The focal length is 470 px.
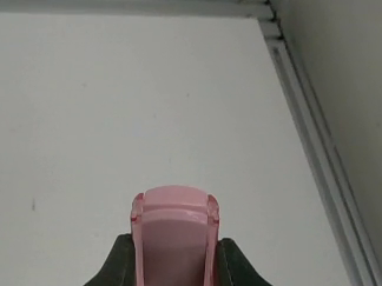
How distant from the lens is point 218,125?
0.473 m

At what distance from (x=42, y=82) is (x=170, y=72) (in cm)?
12.9

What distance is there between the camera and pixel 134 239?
13.6 centimetres

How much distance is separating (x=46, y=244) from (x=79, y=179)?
64 millimetres

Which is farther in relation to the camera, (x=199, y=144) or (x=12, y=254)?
(x=199, y=144)

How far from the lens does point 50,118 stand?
427mm

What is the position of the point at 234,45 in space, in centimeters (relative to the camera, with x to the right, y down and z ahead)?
(5.0, -11.0, 53.6)

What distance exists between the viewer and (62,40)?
1.564ft

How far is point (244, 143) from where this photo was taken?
1.541 feet

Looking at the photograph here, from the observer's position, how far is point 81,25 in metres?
0.493

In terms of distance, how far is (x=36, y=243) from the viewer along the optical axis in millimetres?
365

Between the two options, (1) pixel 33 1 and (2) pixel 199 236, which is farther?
(1) pixel 33 1

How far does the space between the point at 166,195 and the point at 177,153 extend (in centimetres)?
30.5

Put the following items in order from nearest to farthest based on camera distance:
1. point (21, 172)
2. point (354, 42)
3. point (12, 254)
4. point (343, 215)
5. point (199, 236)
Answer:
1. point (199, 236)
2. point (12, 254)
3. point (21, 172)
4. point (343, 215)
5. point (354, 42)

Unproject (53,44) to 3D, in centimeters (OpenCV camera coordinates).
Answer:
(-13.8, -9.9, 47.1)

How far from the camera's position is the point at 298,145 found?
48.6 centimetres

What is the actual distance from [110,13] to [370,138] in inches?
12.33

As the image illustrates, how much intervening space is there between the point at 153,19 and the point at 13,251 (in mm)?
294

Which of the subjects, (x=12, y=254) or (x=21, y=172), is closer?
(x=12, y=254)

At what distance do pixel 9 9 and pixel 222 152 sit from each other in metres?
0.265

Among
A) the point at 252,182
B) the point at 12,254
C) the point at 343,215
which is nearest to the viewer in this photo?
the point at 12,254

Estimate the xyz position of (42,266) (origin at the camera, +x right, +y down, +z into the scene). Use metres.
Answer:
(-0.116, 0.097, 0.357)

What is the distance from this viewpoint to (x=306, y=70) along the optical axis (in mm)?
583
